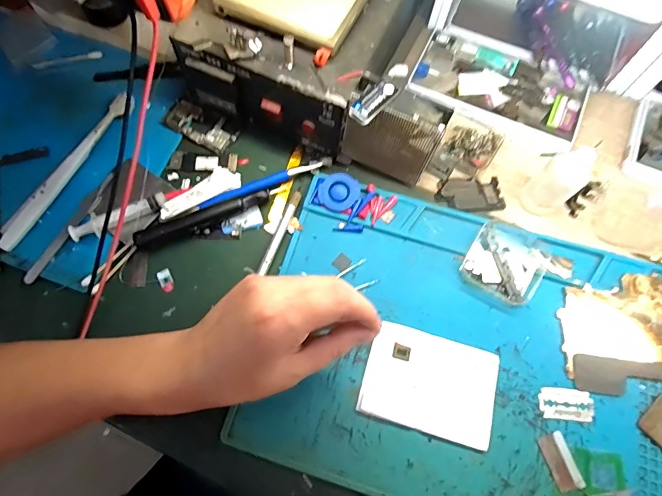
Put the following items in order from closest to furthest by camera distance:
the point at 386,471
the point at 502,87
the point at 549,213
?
1. the point at 386,471
2. the point at 549,213
3. the point at 502,87

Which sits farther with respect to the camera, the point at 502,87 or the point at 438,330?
the point at 502,87

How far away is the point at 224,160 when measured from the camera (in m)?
0.398

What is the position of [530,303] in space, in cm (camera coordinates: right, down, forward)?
(17.1, 4.7, 36.0)

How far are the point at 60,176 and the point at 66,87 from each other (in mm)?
127

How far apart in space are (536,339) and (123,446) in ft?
3.355

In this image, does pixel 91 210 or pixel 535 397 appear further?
pixel 91 210

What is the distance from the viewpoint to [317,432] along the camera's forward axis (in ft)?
1.045

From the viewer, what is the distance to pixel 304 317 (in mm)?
236

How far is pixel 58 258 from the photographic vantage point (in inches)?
14.00

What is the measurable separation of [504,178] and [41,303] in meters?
0.440

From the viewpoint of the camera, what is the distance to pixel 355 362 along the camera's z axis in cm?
33.9

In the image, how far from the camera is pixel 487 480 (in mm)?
312

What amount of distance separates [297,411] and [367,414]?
0.180ft

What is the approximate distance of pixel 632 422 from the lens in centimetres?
33.2

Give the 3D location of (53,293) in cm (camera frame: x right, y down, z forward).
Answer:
(-24.1, 4.0, 34.8)

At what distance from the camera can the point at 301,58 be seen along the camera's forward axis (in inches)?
13.56

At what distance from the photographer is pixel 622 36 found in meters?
0.466

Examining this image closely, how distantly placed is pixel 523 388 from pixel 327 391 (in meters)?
0.158

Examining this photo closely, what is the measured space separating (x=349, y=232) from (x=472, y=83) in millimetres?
224

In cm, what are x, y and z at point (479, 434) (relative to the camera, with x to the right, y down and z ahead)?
(11.4, 14.4, 31.9)

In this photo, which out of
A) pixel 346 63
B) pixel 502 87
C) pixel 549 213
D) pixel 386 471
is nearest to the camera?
pixel 386 471

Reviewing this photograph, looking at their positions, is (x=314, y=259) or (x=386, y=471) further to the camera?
(x=314, y=259)
